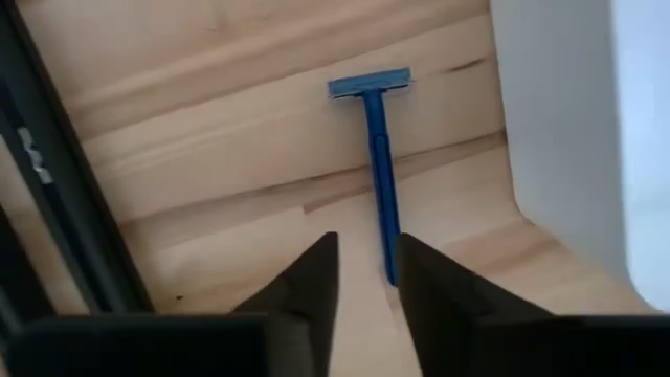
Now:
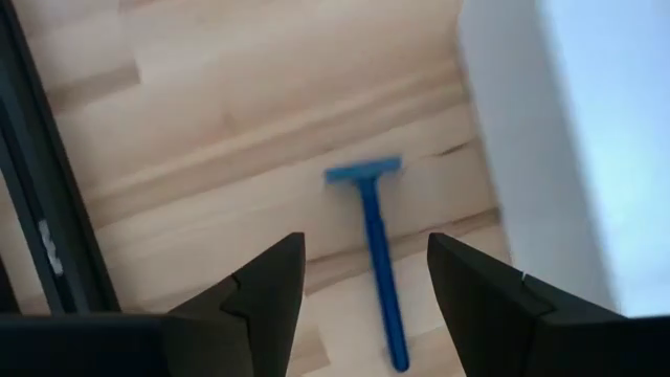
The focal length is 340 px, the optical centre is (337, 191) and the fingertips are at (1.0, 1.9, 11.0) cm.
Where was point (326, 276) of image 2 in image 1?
[326, 194]
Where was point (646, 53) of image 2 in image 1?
out of view
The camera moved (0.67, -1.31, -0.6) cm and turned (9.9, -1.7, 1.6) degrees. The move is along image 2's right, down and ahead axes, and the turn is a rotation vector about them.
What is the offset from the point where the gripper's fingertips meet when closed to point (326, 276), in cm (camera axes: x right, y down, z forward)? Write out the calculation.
In image 1: (326, 194)
Lens distortion: small
With the camera's turn undone = (326, 194) rotated by (-9.9, 1.7, -1.6) degrees = (337, 254)
Disparity in y = 254 − 276 = -22 px
Pixels from centre = 254 − 191 = 63 px
Depth = (focal length × move down − pixels from centre × move ahead) ÷ disparity = (340 × (-1.31) − 63 × (-0.6)) ÷ (-22) = (-445.4 − (-37.8)) ÷ (-22) = -407.6 ÷ (-22) = 18.5 cm
Right of the camera = (x − centre x) × depth ÷ focal length = (326 − 337) × 18.5 ÷ 340 = -0.6 cm
Down from the camera = (y − centre y) × depth ÷ focal length = (276 − 191) × 18.5 ÷ 340 = 4.6 cm
From the fingertips = (right, down, depth) − fingertips = (-0.6, 4.6, 18.5) − (1.0, 1.9, 11.0) = (-1.6, 2.7, 7.5) cm
Would the fingertips close on that exact spot? no
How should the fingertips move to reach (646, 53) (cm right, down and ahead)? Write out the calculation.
In image 1: out of view, so can't triangulate
Estimated depth ≈ 9.2 cm
Right of the camera = (x − centre x) × depth ÷ focal length = (646 − 337) × 9.2 ÷ 340 = 8.4 cm
Down from the camera = (y − centre y) × depth ÷ focal length = (53 − 191) × 9.2 ÷ 340 = -3.7 cm
From the fingertips = (right, down, depth) − fingertips = (8.4, -3.7, 9.2) − (1.0, 1.9, 11.0) = (7.4, -5.6, -1.8) cm
Would the fingertips close on that exact spot? no
